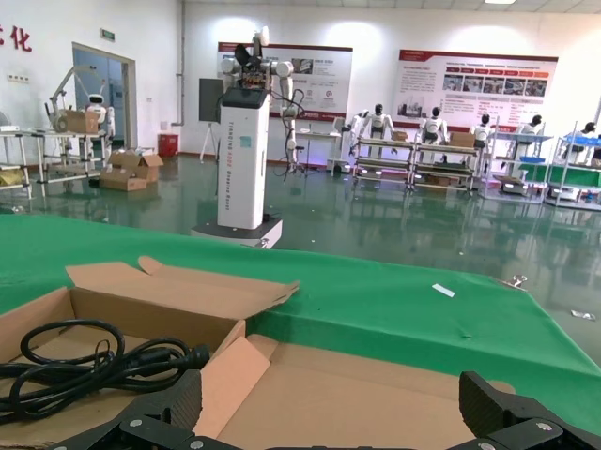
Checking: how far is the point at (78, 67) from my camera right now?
About 5.068 m from the camera.
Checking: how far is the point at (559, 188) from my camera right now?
About 5.146 m from the camera.
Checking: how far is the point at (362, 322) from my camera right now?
About 0.528 m from the camera.
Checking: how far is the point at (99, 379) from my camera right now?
About 0.355 m from the camera.
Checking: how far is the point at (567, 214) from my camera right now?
About 4.893 m from the camera.
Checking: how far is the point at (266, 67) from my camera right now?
About 2.498 m from the camera.
